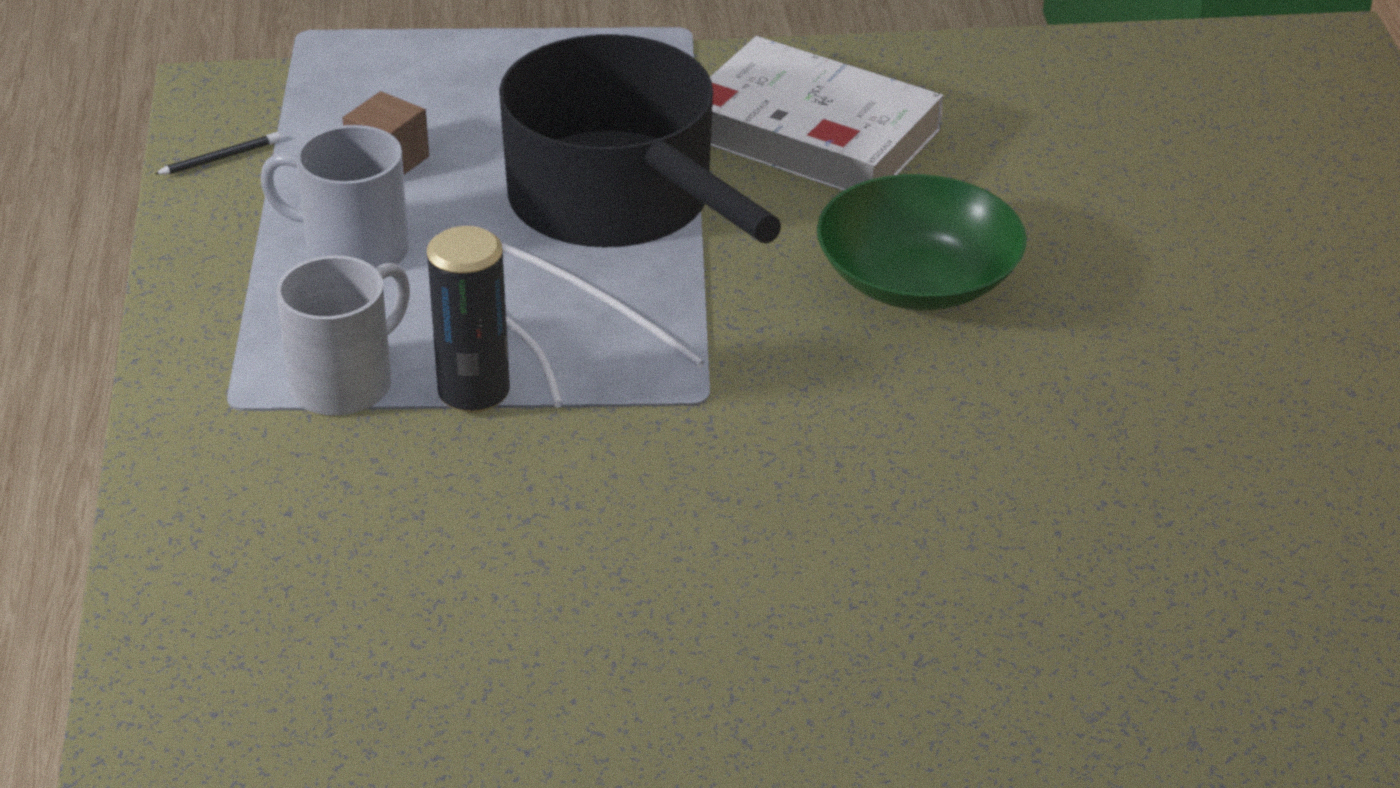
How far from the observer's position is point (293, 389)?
1793 mm

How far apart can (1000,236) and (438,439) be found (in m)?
0.477

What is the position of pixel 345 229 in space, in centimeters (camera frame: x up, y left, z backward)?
(12.6, 27.1, -188.9)

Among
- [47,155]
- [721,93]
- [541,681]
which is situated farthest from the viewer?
[47,155]

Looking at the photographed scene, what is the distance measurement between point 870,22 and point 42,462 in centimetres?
140.6

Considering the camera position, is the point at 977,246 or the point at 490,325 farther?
the point at 977,246

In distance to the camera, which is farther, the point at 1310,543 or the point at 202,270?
the point at 202,270

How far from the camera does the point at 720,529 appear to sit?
1702 mm

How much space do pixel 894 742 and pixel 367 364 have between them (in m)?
0.488

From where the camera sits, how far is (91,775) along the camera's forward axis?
1523 mm

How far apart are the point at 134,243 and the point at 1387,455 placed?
3.194 ft

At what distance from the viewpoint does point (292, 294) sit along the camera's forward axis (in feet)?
5.863

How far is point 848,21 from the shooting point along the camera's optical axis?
359.3cm

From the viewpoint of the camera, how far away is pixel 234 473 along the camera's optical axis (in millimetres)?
1742

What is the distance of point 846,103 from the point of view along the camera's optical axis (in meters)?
2.053

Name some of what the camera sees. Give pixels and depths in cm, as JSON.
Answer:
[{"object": "pen", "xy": [220, 154], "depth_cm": 203.8}, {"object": "bowl", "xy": [921, 240], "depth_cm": 195.9}]

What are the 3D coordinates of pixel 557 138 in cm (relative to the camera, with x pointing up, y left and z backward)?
(21.4, 11.9, -206.3)

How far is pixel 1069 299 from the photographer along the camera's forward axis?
6.263 ft
